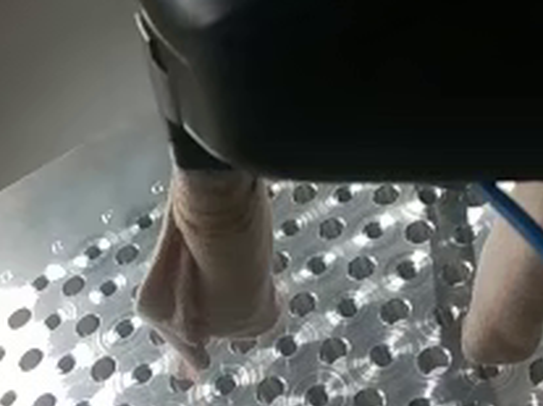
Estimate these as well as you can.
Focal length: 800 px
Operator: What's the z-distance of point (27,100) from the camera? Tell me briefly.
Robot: Somewhere near 170.9 centimeters.
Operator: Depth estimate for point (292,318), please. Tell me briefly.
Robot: 22.2 centimeters, roughly.
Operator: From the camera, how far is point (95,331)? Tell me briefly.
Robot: Around 24.7 centimeters.
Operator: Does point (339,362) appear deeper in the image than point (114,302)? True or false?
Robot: false
